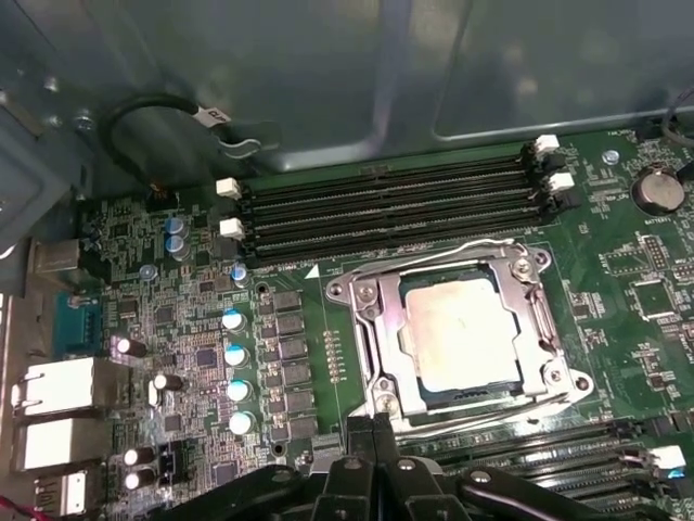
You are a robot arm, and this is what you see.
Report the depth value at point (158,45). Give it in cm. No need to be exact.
14
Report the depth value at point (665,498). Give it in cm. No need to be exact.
16
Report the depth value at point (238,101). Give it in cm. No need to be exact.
17
